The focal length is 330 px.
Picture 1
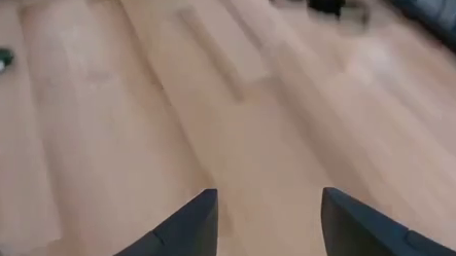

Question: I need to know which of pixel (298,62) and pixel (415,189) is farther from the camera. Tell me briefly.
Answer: Looks like pixel (298,62).

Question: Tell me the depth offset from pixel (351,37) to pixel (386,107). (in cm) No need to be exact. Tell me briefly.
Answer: Looks like -8 centimetres.

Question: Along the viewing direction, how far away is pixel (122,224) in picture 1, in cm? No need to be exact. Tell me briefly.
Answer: 30 centimetres from the camera.

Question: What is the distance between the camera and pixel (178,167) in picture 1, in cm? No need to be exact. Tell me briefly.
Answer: Somewhere near 34 centimetres.

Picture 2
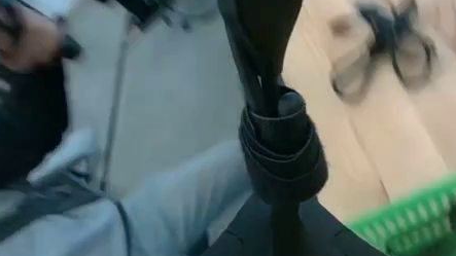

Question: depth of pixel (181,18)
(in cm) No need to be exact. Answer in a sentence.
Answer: The depth is 272 centimetres.

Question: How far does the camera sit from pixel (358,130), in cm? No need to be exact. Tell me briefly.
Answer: Roughly 29 centimetres from the viewpoint.

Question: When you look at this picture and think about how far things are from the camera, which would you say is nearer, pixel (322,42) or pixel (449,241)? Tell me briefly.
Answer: Pixel (449,241), by the look of it.

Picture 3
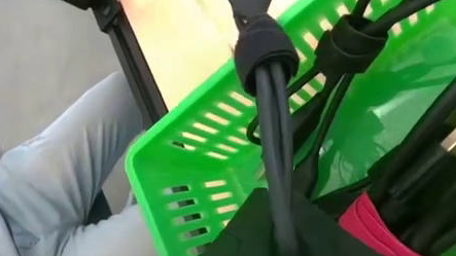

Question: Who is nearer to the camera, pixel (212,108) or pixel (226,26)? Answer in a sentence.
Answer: It looks like pixel (212,108) is nearer.

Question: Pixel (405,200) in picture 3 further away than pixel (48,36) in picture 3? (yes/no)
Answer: no

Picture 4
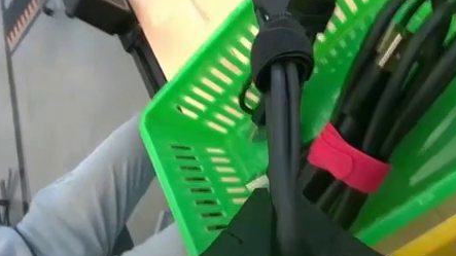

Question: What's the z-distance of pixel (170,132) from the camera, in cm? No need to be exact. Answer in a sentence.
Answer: That's 18 centimetres.

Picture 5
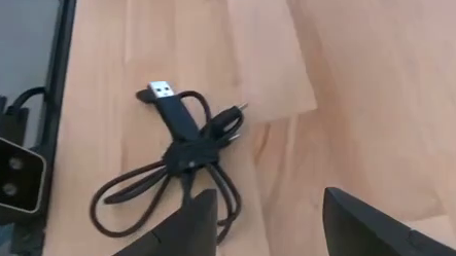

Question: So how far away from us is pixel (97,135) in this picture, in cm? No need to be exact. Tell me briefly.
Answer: 25 centimetres or so.

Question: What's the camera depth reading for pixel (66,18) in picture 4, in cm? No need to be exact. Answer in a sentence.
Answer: The depth is 239 centimetres.

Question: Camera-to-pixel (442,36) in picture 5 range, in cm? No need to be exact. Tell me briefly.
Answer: About 21 centimetres.

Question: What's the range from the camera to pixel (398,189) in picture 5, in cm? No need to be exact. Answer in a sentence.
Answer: Pixel (398,189) in picture 5 sits about 17 centimetres away.

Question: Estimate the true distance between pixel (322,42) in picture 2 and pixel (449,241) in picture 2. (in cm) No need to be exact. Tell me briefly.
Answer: About 24 centimetres apart.

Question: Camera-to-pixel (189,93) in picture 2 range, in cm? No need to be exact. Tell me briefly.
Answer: 213 centimetres from the camera.

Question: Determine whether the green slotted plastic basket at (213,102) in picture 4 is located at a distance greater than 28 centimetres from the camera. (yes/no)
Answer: no

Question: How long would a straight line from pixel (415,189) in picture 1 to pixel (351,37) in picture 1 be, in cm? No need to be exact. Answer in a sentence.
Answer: The distance is about 24 centimetres.

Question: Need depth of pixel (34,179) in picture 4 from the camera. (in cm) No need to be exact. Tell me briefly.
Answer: Roughly 215 centimetres from the viewpoint.

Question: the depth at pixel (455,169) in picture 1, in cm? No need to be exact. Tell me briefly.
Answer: About 34 centimetres.

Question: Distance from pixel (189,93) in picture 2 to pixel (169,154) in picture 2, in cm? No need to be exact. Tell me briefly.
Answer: Looks like 42 centimetres.

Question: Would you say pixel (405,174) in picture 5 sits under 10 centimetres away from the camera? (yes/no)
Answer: no

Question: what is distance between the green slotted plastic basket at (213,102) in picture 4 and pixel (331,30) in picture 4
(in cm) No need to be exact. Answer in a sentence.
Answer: I'd say 7 centimetres.

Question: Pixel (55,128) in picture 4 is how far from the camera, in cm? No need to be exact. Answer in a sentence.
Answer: It's about 212 centimetres away.

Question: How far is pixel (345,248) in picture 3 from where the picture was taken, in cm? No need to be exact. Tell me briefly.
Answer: 6 centimetres or so.

